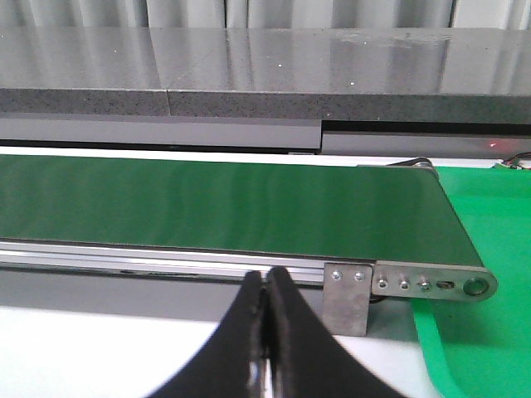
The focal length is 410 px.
> From the wrist camera view, how far is the green tray near (x=489, y=240) from the fingertips? Measure in centimetres. Leave out the unit.
38.0
